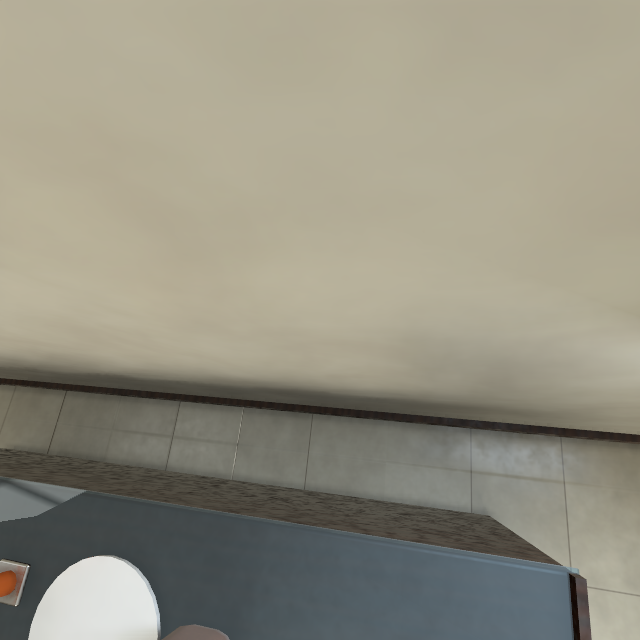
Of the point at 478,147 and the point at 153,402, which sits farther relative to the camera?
the point at 153,402

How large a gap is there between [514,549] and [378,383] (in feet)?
1.79

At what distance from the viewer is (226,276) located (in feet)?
1.70

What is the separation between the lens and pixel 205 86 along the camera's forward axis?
240 millimetres

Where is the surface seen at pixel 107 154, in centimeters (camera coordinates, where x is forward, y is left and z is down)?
(31.0, 16.6, -12.9)

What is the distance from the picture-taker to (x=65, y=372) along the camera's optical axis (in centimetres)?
174.2

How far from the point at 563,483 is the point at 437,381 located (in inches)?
45.23

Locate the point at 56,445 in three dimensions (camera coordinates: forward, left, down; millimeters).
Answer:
(2269, 1506, 717)

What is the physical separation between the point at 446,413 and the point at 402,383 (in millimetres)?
656

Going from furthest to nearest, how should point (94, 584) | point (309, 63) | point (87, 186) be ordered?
point (94, 584)
point (87, 186)
point (309, 63)

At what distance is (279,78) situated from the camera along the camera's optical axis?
229 millimetres

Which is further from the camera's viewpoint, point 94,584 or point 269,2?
point 94,584

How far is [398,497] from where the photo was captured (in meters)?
1.82

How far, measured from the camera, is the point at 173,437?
7.025 ft

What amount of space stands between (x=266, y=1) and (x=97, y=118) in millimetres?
154

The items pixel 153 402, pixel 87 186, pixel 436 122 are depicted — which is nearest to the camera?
pixel 436 122

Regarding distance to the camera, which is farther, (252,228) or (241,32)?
(252,228)

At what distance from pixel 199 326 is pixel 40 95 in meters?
0.53

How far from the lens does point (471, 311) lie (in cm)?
54.0

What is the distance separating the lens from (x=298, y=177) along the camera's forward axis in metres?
0.31

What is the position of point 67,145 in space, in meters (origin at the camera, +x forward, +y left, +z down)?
(0.305, 0.194, -0.134)

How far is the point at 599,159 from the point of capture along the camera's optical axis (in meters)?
0.26

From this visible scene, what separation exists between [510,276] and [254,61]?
0.34 metres
